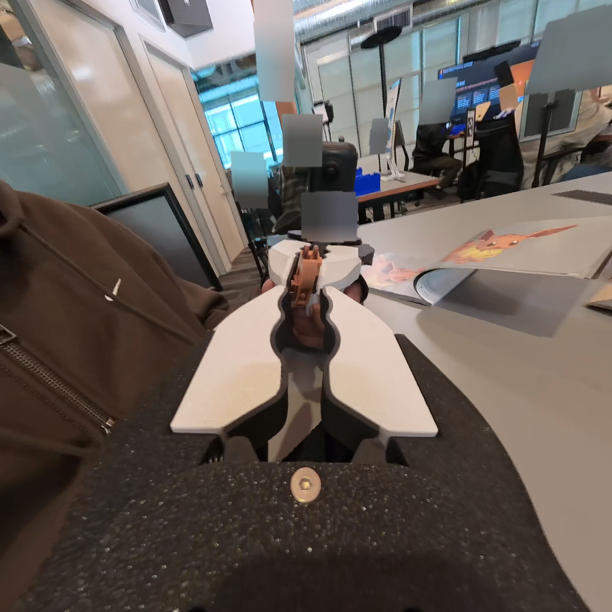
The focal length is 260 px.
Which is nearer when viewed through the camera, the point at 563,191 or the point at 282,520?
the point at 282,520

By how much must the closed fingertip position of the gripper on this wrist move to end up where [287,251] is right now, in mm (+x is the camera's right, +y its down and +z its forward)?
(-12, -28, 31)

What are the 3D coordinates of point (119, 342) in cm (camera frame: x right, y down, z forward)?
(-17.9, 3.5, 24.6)

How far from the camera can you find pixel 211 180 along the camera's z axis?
3567mm

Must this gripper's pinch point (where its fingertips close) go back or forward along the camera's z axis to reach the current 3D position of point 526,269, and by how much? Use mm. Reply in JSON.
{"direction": "forward", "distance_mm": 79}

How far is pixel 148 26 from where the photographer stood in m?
2.649

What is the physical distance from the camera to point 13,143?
1510mm

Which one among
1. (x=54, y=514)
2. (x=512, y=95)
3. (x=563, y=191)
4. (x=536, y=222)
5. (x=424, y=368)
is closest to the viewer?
(x=424, y=368)

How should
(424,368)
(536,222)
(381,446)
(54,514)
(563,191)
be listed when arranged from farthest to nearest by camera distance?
1. (563,191)
2. (536,222)
3. (54,514)
4. (424,368)
5. (381,446)

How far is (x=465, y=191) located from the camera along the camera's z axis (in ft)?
9.966

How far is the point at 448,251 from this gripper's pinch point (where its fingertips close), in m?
0.403

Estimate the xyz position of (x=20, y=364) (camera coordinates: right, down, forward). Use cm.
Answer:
(-20.9, 4.3, 18.8)

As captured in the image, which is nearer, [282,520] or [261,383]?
[282,520]

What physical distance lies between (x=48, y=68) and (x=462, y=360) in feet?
9.283

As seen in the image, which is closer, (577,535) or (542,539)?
(542,539)

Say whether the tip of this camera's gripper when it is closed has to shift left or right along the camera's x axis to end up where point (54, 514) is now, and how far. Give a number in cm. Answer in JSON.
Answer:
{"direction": "left", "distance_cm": 16.2}

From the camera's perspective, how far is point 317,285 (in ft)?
0.474

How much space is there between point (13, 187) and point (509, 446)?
2391 mm

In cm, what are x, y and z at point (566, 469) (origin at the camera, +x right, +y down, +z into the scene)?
(15.6, 9.7, 15.3)

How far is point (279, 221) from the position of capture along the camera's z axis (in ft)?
1.918

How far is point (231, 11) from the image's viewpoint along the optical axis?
123.98 inches

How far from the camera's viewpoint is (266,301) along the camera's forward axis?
112 mm

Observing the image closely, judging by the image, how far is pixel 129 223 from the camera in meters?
0.626

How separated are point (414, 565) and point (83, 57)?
3.160m

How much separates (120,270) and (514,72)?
4.341m

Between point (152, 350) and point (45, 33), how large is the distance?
261.5cm
